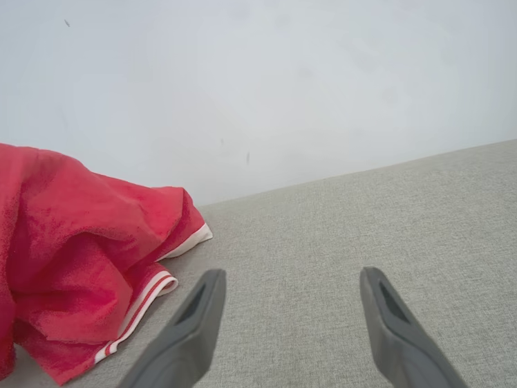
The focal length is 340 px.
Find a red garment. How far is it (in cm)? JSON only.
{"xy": [17, 243], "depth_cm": 19.1}
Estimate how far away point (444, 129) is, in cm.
52.0
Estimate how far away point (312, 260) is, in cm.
27.0
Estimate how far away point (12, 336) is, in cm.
20.7
